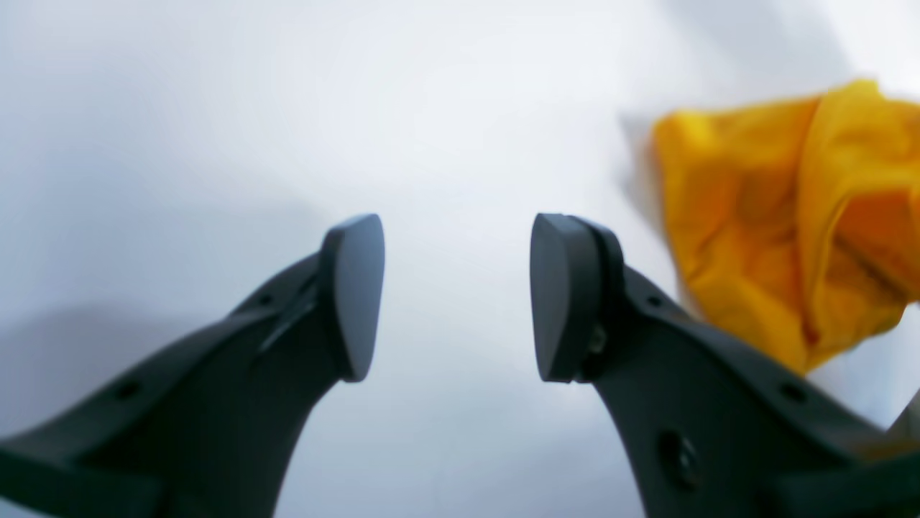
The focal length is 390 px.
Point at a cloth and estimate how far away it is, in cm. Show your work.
Pixel: (790, 173)
Endpoints: (781, 102), (825, 360)
Span in pixels = √((825 − 781)² + (360 − 102)²) = 262 px
Actual span ≈ 15.3 cm
Distance = focal length × actual span / span in pixels = 390 × 15.3 / 262 = 22.8 cm
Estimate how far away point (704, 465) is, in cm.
6.3
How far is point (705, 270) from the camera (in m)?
0.223
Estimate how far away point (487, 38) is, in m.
0.215
